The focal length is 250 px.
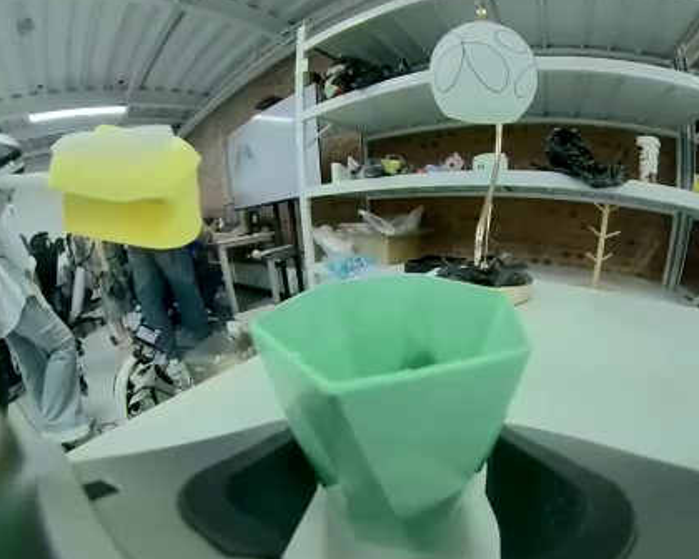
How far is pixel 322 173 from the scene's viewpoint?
1.575 m

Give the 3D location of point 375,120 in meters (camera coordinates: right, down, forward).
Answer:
(0.120, -0.951, 1.386)

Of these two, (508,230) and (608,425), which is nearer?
(608,425)

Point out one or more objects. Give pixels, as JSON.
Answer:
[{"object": "cup", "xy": [391, 383]}]

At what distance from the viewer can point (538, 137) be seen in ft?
3.513

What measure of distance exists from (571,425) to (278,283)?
9.328 feet

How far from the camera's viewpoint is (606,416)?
9.2cm

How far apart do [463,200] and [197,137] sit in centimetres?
432.6

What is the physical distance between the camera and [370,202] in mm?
1872

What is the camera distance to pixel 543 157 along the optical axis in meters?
1.082

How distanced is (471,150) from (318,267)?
117.4 cm

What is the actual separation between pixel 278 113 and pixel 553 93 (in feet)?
5.653

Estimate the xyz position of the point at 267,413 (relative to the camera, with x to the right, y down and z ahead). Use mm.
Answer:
(-61, 91, 162)

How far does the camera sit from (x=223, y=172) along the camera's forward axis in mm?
3267

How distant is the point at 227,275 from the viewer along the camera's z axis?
7.679 feet

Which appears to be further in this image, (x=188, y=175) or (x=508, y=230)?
(x=508, y=230)

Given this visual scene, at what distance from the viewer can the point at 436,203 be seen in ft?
5.197

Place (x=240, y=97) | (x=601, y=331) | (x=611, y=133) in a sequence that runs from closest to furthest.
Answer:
1. (x=601, y=331)
2. (x=611, y=133)
3. (x=240, y=97)
